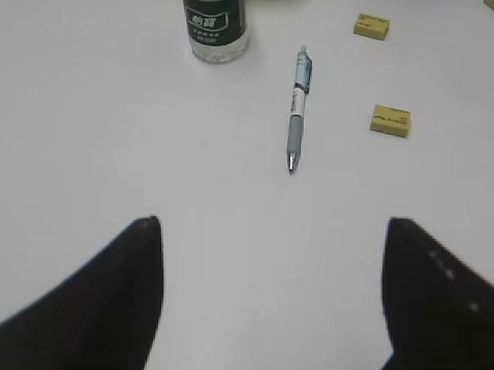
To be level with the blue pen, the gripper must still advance 12.8 inches.
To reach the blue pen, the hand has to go right.
